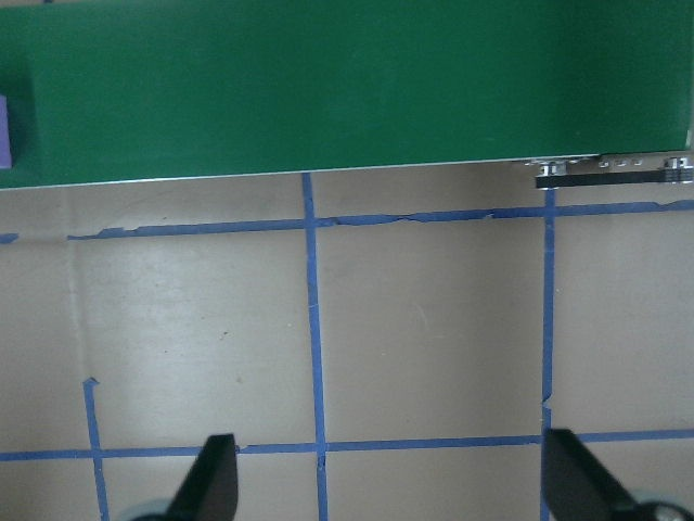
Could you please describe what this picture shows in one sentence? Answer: A pale, scuffed surface is marked with a grid of tape lines, with a large green panel across the top and two dark gripper fingers at the bottom edge.
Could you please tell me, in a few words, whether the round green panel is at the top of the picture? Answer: It's at the top, but straight-edged, not round.
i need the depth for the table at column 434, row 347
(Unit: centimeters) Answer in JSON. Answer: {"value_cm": 52.2}
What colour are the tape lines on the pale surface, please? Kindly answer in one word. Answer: Blue
